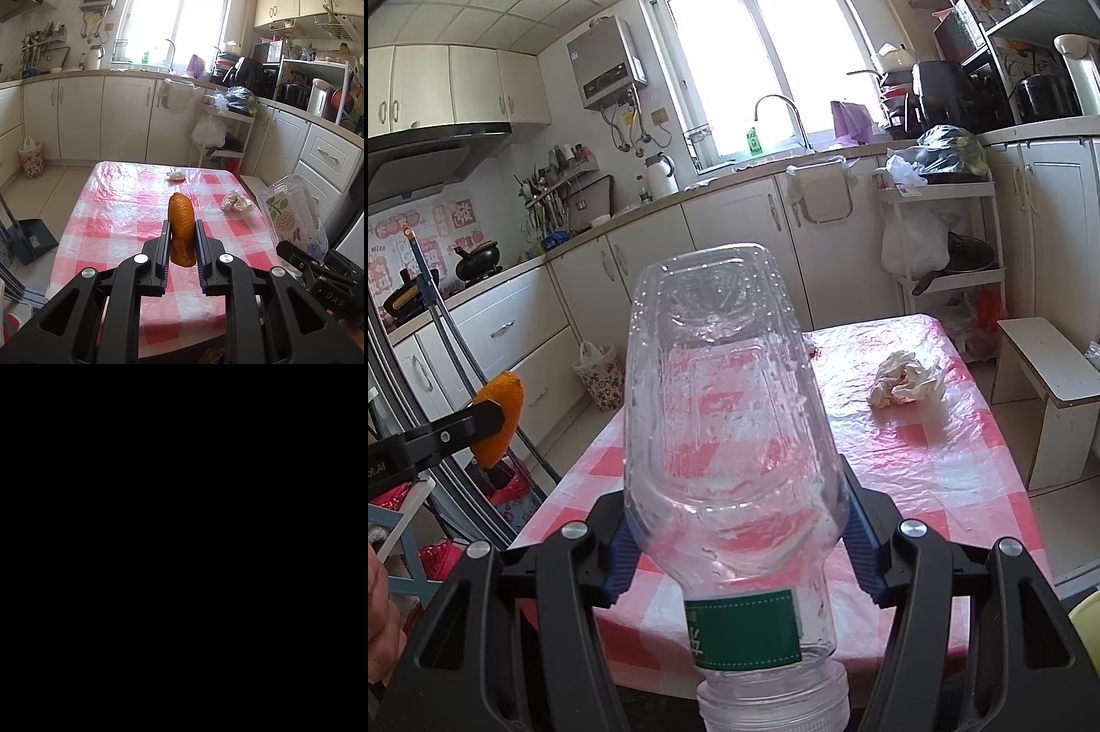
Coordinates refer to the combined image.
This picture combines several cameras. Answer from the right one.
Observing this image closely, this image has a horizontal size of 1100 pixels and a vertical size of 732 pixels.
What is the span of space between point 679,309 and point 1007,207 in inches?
44.84

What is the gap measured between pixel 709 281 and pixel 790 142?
1766 millimetres

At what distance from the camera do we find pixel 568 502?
35.3cm

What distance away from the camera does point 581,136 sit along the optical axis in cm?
157.2

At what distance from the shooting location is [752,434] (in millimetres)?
93

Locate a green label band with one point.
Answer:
(745, 630)

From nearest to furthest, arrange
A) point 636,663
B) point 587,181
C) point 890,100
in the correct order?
point 636,663, point 890,100, point 587,181

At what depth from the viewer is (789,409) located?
9.6 centimetres

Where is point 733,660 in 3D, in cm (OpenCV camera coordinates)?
(-0.1, 7.3, 6.3)

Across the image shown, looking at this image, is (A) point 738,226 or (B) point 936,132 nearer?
(B) point 936,132

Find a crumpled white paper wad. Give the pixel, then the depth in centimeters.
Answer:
[905,378], 33.8 centimeters

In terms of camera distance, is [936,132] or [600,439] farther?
[936,132]

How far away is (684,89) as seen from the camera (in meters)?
1.46

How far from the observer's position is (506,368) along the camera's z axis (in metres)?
1.20

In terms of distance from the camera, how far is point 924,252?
0.84 meters

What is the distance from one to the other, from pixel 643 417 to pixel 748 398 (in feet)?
0.10

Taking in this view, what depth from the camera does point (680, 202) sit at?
1208 millimetres

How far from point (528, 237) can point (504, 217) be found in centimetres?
22.7

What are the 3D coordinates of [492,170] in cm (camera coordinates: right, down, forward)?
(-153.8, -125.2, 153.9)
